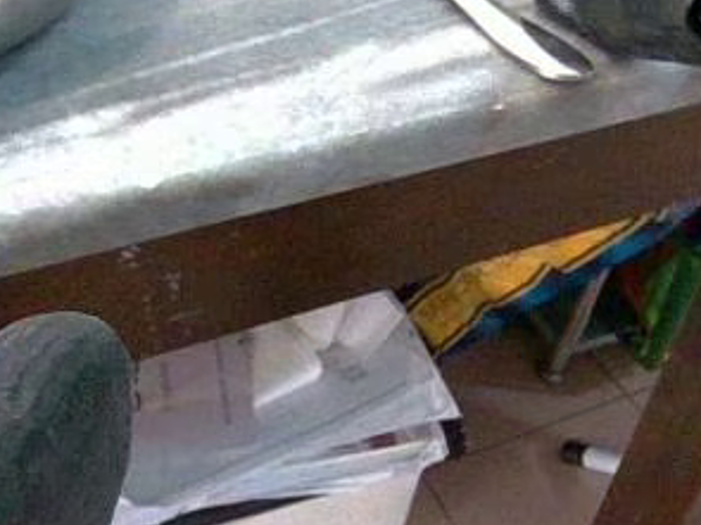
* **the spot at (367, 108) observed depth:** 23.4cm
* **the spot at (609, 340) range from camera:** 110.4cm
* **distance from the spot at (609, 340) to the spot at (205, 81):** 93.8cm
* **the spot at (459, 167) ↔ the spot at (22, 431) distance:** 18.7cm
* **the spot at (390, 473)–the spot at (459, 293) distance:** 23.7cm
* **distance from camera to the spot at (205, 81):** 23.9cm
